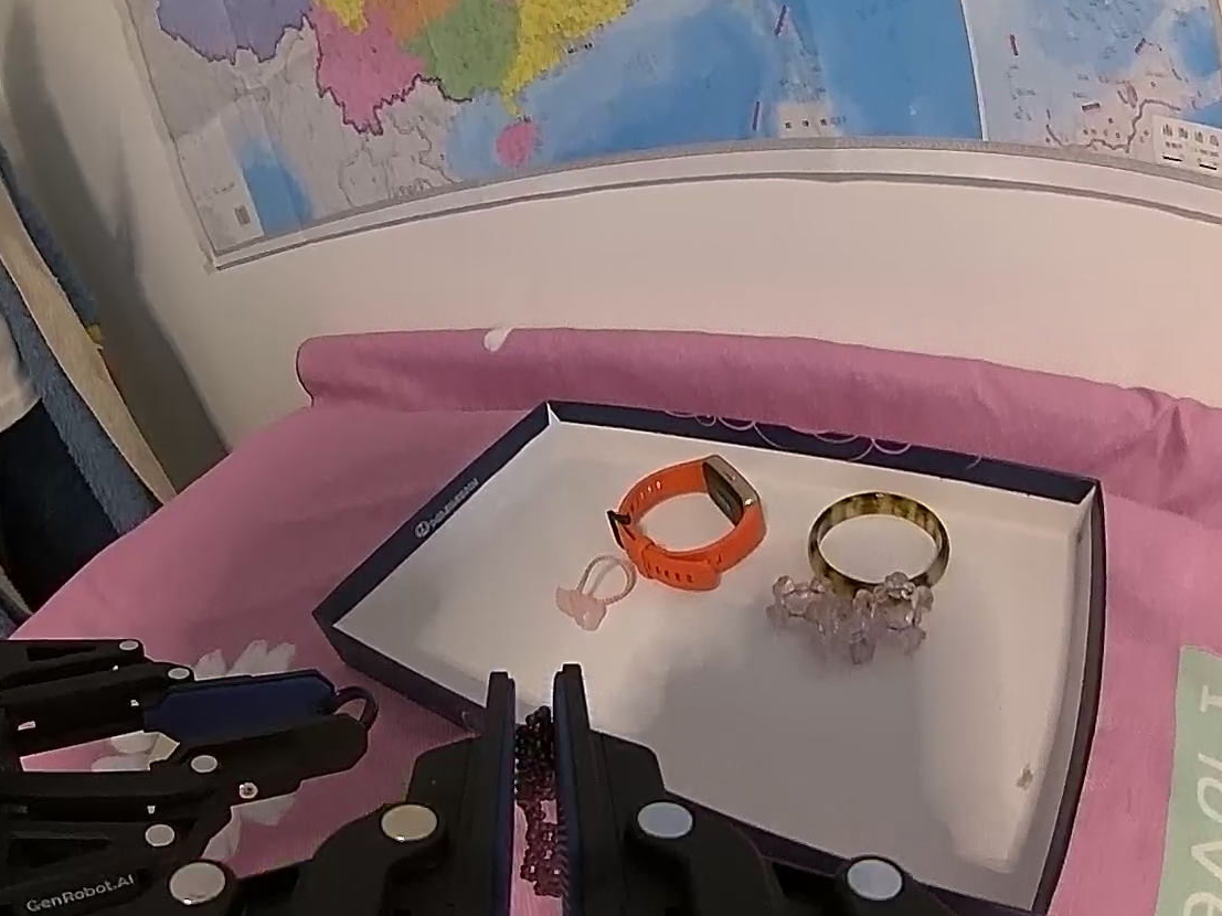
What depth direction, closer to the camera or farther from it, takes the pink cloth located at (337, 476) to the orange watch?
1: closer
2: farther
1

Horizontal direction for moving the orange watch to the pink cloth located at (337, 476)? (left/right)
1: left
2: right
1

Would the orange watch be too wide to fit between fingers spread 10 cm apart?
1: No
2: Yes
1

